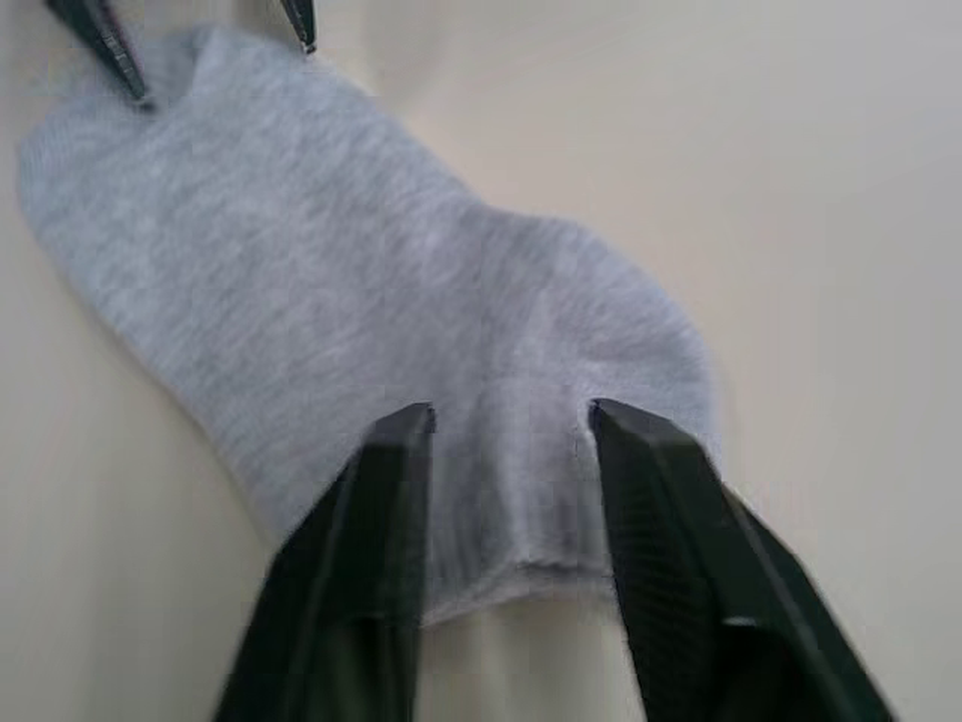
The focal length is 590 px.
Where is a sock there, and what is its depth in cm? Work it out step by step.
Location: (375, 315)
Opposite edges: (248, 498), (450, 174)
Size in pixels = √((450 − 248)² + (498 − 174)²) = 382 px
True size ≈ 8.8 cm
Distance = focal length × true size / size in pixels = 590 × 8.8 / 382 = 13.6 cm
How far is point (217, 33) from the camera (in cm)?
17.6
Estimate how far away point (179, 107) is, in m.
0.17
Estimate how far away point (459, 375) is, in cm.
11.4
